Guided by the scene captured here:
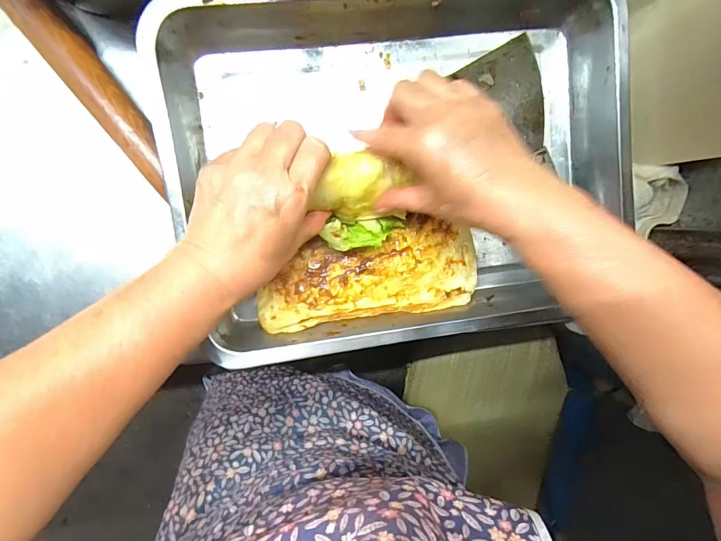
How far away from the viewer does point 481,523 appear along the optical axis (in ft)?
0.770

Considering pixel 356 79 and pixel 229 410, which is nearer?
pixel 356 79

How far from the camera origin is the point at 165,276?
0.238m

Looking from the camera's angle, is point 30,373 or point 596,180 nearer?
point 30,373

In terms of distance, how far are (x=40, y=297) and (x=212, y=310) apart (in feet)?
0.649

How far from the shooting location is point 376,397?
2.322 ft

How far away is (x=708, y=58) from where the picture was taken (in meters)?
0.292

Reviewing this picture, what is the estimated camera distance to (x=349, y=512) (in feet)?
0.676

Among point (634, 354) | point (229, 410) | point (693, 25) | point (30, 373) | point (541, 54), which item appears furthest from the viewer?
point (229, 410)

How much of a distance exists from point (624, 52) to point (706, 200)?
142 millimetres

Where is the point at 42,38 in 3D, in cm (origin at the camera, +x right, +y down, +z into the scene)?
(-22.9, -16.7, 28.1)

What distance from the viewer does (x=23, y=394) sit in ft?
0.618

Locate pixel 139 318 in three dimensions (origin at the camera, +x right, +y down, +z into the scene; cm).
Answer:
(-12.4, 2.7, 21.9)

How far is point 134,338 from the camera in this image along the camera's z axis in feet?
0.712

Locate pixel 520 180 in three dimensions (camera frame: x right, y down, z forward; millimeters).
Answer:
(101, -57, 247)

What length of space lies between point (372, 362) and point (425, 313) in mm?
796

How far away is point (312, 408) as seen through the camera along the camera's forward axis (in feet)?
1.783

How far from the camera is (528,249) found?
0.245m

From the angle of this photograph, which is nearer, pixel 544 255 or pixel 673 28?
pixel 544 255

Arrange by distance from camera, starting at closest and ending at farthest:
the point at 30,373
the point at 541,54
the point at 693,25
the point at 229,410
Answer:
the point at 30,373 → the point at 693,25 → the point at 541,54 → the point at 229,410

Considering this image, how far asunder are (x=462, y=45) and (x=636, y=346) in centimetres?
28.1

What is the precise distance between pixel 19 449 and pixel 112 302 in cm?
7.9

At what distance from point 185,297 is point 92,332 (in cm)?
5.0
